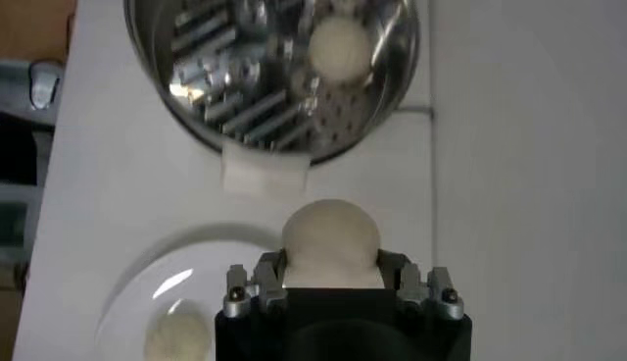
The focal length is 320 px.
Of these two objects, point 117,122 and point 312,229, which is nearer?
point 312,229

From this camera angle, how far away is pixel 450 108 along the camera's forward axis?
1.813 ft

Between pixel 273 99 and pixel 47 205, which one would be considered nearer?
pixel 273 99

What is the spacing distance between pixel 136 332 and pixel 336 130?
0.390 meters

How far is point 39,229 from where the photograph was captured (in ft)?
1.489

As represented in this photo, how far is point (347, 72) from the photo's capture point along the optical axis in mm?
380

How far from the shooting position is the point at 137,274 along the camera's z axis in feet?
1.541

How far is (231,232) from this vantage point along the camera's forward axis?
0.509 metres

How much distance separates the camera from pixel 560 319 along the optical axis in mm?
330

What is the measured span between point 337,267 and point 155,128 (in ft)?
1.399

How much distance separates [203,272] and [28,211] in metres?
0.747

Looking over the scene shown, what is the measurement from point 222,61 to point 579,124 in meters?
0.400

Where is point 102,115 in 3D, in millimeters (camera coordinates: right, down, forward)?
(-336, -104, 498)

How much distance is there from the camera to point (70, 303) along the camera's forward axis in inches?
17.54

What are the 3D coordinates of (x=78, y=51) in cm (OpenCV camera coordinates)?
(-38.1, -20.8, 50.8)

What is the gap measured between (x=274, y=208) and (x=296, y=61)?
0.772 ft

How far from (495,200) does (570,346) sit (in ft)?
0.592

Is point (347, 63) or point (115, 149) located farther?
point (115, 149)

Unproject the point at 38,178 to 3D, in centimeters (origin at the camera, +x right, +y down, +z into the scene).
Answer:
(-76.1, -1.1, 86.8)

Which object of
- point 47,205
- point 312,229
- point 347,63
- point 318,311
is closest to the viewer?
point 318,311

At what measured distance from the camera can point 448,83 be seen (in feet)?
1.853

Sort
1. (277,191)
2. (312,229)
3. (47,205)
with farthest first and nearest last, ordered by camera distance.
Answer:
(47,205) > (277,191) > (312,229)

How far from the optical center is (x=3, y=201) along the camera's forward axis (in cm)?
86.6
